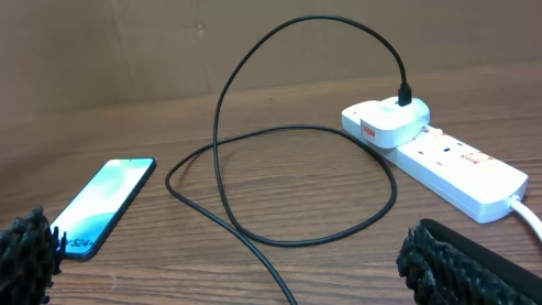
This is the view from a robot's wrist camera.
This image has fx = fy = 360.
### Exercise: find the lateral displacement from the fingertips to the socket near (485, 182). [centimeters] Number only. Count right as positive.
20.9

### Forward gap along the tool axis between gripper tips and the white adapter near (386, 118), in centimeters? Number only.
26.0

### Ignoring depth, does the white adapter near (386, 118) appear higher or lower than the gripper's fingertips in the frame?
higher

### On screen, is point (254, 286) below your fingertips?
yes

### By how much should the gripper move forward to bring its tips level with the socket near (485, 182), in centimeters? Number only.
17.8

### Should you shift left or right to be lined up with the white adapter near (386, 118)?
right

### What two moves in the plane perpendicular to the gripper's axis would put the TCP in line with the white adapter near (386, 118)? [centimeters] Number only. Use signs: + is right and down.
(15.0, 9.4)

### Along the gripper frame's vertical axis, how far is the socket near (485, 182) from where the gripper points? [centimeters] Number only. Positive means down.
11.4

